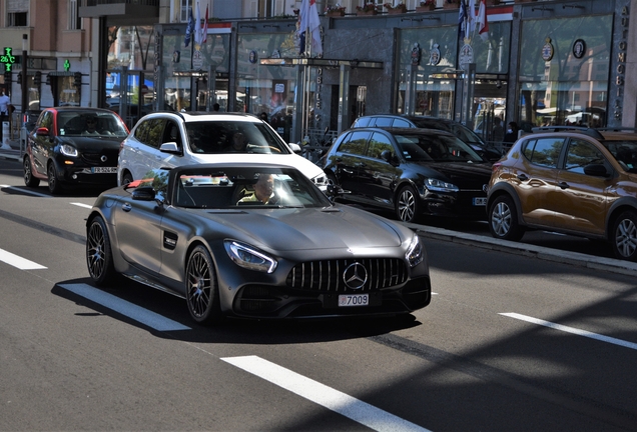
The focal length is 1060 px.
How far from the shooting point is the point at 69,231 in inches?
576

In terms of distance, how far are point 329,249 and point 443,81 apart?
88.1 ft

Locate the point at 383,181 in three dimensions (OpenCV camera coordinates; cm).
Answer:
(109, -58, 1794)

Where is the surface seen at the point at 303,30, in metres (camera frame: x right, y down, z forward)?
(-0.48, -6.15, 35.22)

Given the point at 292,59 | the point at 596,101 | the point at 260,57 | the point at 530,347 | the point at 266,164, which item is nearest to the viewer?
the point at 530,347

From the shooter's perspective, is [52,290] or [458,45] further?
[458,45]

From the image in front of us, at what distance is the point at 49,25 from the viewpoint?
190 feet

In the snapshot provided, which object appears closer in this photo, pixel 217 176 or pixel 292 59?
pixel 217 176

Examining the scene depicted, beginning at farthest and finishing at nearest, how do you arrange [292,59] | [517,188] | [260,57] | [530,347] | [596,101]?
[260,57]
[292,59]
[596,101]
[517,188]
[530,347]

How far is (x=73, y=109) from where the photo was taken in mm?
22094

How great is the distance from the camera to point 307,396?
6.23m

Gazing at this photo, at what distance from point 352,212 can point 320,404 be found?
3.27 m

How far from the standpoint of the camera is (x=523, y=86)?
3145 cm

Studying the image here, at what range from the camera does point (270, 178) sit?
932 cm

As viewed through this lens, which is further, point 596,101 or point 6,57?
point 6,57

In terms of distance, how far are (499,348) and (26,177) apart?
55.6ft

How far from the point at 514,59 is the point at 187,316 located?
24.6 meters

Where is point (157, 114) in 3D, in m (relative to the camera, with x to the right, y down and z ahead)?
(-2.60, -1.65, 17.23)

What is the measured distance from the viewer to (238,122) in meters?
16.5

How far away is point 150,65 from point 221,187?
42215 millimetres

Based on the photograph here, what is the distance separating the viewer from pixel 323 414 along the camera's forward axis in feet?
19.2

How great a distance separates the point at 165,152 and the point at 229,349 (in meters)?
9.13

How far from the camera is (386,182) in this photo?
58.6 ft
